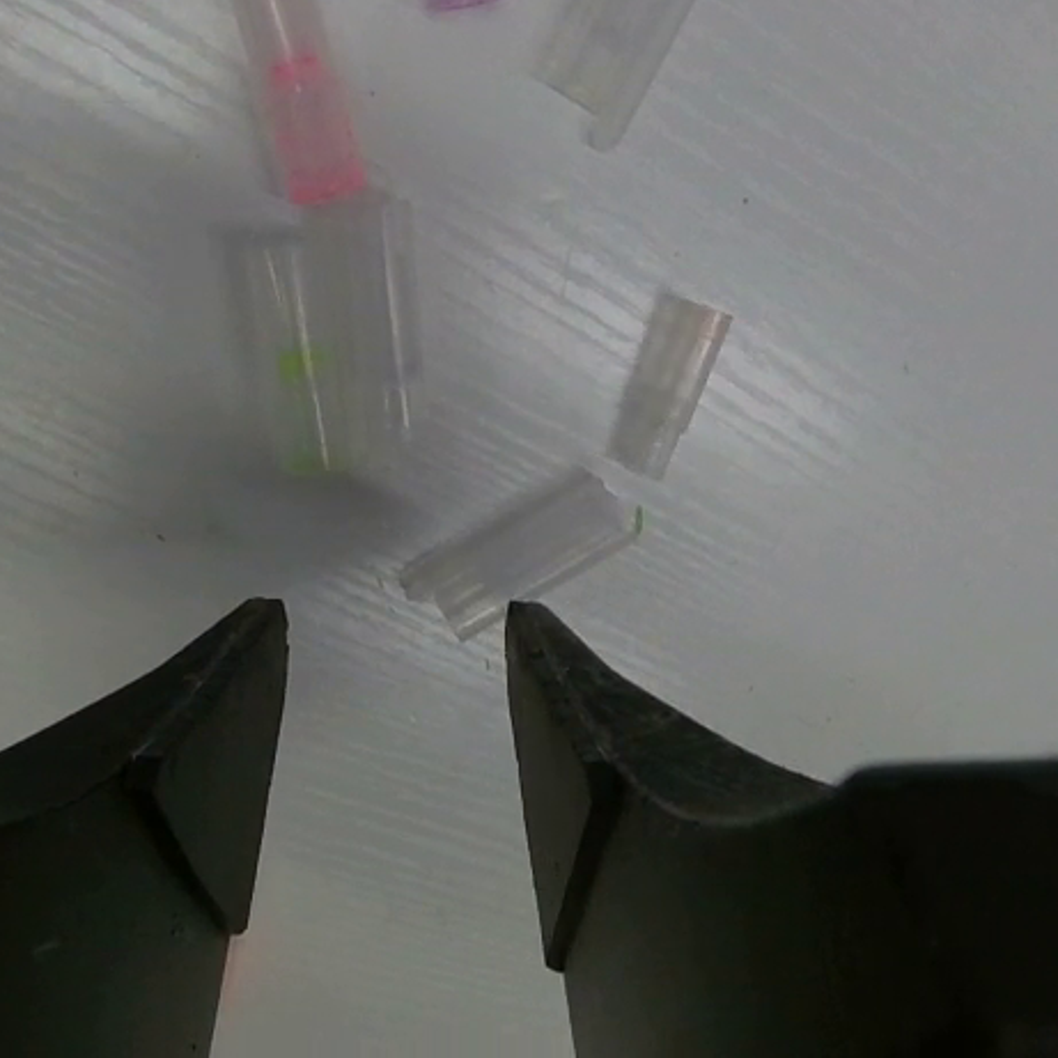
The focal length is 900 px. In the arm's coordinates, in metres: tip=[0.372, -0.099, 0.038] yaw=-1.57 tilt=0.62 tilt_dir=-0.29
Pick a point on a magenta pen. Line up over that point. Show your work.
Magenta pen: at (288, 8)
Where the gripper would land: (374, 571)
Gap right in the picture ≈ -0.011 m
Gap up in the picture ≈ 0.094 m
Picture right, in the arm's axes = (cos(yaw), sin(yaw)) = (cos(-1.57), sin(-1.57)) = (0.001, -1.000)
Picture up, in the arm's axes = (-sin(yaw), cos(yaw)) = (1.000, 0.001)
Move = gap right * picture right + gap up * picture up = -0.011 * (0.001, -1.000) + 0.094 * (1.000, 0.001) = (0.094, 0.011) m
Goal = tip + move = (0.372, -0.099) + (0.094, 0.011) = (0.466, -0.088) m
Length of the move = sqrt(0.094^2 + 0.011^2) = 0.095 m
Lined up before the move (within 0.02 m)? 0.095 >= 0.02, so no
